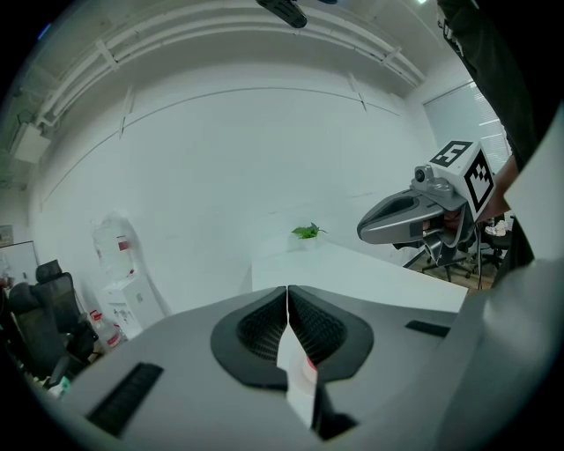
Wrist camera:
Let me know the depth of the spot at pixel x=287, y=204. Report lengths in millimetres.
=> 953mm
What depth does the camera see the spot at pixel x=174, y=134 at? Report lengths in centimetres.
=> 71.3cm
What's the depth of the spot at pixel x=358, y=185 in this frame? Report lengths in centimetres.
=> 109.0cm
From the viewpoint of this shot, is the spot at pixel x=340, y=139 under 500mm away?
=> No
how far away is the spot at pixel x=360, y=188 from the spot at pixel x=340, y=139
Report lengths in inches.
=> 19.2in
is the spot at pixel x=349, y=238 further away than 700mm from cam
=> Yes
